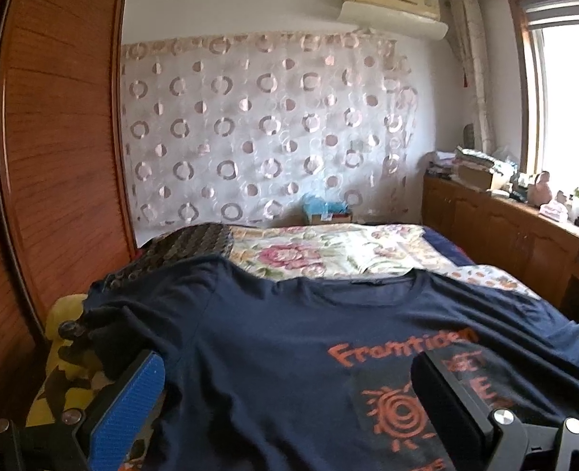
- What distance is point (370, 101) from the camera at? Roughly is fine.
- The camera is 1.99 m from point (370, 101).
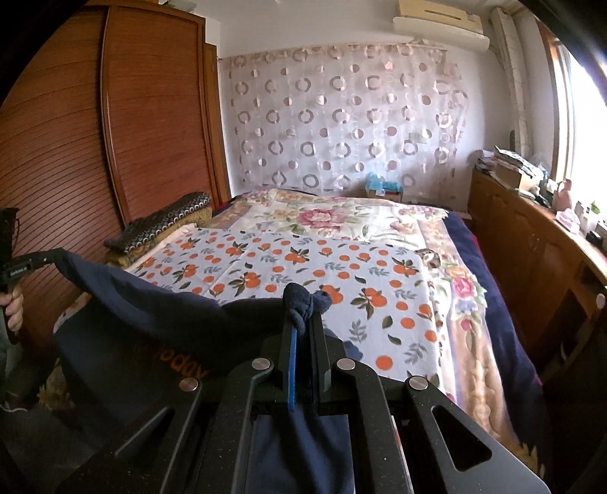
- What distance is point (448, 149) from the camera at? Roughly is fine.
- The camera is 1.57 m from point (448, 149).
